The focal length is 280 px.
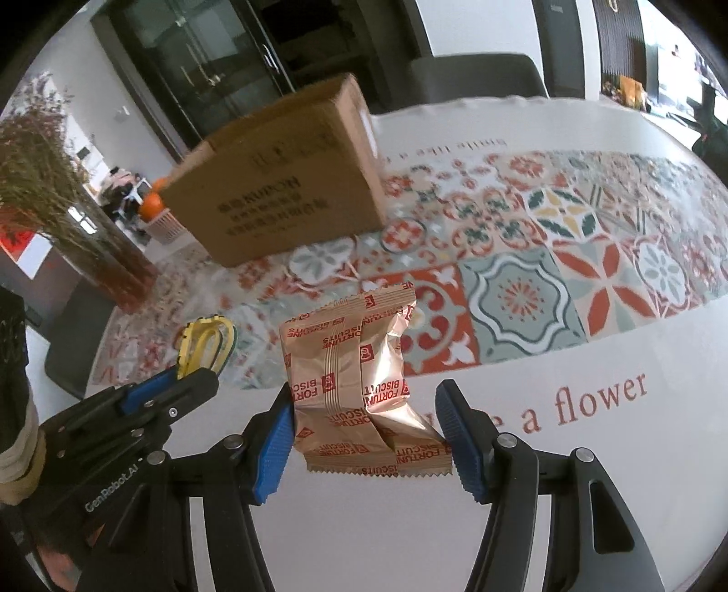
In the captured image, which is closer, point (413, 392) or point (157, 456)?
point (157, 456)

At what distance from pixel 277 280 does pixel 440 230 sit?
0.606 ft

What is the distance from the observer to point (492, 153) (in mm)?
325

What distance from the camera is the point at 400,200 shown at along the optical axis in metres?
0.32

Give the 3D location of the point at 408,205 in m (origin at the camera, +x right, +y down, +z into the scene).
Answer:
(0.047, -0.126, 0.307)

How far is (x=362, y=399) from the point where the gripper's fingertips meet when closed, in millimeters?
40

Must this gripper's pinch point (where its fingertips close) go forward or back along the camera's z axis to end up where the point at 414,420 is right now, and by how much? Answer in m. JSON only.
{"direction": "back", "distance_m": 0.038}

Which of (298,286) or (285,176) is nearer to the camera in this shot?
(285,176)

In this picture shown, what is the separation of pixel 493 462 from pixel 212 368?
15.2cm

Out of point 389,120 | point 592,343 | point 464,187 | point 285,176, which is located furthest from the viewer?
point 389,120

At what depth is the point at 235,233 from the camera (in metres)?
0.30

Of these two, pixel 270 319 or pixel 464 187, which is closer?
pixel 270 319

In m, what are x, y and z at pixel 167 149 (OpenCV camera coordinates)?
(-1.239, -1.013, 1.169)

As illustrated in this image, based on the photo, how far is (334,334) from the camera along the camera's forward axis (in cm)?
11.3

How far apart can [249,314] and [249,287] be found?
0.140 feet

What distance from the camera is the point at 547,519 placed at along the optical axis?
4.58 inches

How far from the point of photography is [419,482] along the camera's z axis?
0.524ft

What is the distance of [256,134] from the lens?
191 mm

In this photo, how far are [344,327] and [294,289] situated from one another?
0.19 metres

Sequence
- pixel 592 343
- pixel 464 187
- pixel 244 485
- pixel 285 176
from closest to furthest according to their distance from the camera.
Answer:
pixel 244 485 → pixel 592 343 → pixel 285 176 → pixel 464 187

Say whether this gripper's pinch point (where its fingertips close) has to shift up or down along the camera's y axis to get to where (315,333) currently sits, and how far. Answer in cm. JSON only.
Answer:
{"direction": "up", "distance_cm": 2.8}

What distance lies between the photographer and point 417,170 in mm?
344

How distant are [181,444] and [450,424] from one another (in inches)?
11.13

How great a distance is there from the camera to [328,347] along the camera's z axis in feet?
0.35

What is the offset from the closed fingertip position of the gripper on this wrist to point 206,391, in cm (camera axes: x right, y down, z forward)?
(-9.2, 0.8, 0.6)

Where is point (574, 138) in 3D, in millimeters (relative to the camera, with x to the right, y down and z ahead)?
(349, -295, 305)

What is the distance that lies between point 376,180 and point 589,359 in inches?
10.32
